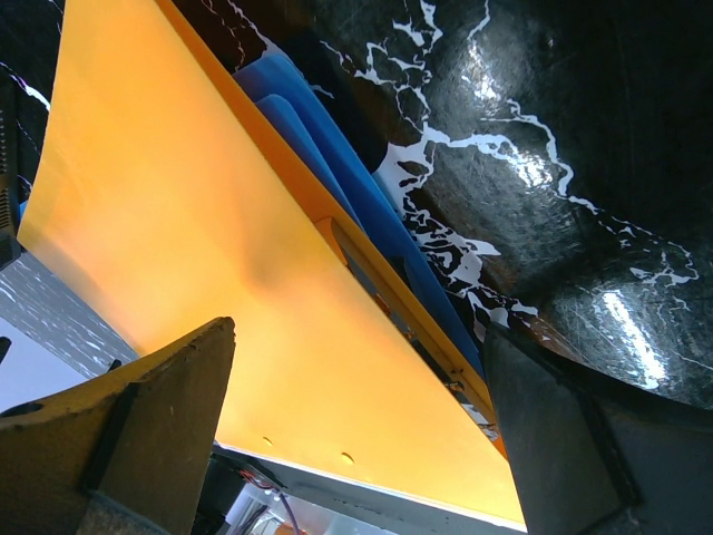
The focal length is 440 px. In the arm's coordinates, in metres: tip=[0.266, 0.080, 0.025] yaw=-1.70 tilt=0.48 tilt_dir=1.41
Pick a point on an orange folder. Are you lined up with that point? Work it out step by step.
Orange folder: at (174, 211)
Spot straight below the gripper: (355, 329)
Error right in the image: about -0.075 m
Error up in the image: about 0.020 m
Image right, in the arm's axes = (cos(yaw), sin(yaw)) = (cos(-1.70), sin(-1.70)) = (-0.129, -0.992)
Image up, in the arm's axes = (-sin(yaw), cos(yaw)) = (0.992, -0.129)
Move = error right * image right + error up * image up = -0.075 * (-0.129, -0.992) + 0.020 * (0.992, -0.129) = (0.030, 0.072) m
New position = tip + move = (0.266, 0.080) + (0.030, 0.072) = (0.296, 0.152) m
Length of the move = sqrt(0.030^2 + 0.072^2) = 0.078 m
Lined up (within 0.02 m)? 0.078 >= 0.02, so no
